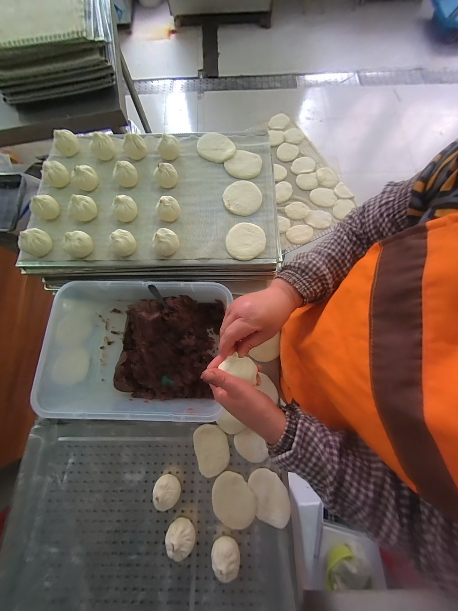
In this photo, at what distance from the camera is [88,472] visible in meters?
0.459

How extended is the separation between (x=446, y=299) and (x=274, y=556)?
0.563 metres

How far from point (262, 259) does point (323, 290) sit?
0.586ft

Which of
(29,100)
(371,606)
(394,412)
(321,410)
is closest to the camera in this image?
(394,412)

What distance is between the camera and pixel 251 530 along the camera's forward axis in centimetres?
41.2

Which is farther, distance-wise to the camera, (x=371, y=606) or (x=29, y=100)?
(x=29, y=100)

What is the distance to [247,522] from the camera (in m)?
0.413

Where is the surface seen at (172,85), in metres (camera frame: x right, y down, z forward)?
(-0.526, -2.043, 1.840)

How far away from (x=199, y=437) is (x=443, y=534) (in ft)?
1.281

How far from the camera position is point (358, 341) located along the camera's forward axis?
0.665 ft

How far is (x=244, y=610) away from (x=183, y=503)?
0.203 m

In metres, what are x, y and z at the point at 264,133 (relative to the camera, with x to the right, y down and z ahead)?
(0.098, -0.472, 0.541)

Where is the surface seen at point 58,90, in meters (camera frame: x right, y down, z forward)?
(-0.615, -0.776, 0.714)

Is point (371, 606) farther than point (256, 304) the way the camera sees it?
Yes

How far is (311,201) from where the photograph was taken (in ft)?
2.577

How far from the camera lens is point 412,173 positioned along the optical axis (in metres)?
1.702

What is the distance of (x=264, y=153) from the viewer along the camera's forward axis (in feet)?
1.719

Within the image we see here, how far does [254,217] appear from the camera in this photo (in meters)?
0.472

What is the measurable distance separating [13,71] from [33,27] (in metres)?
0.151

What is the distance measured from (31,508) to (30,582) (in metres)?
0.123

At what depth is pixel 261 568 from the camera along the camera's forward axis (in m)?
0.385

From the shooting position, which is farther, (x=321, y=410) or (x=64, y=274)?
(x=64, y=274)

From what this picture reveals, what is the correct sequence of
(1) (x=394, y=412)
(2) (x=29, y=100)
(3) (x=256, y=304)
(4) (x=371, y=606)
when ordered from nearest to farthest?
(1) (x=394, y=412)
(3) (x=256, y=304)
(4) (x=371, y=606)
(2) (x=29, y=100)
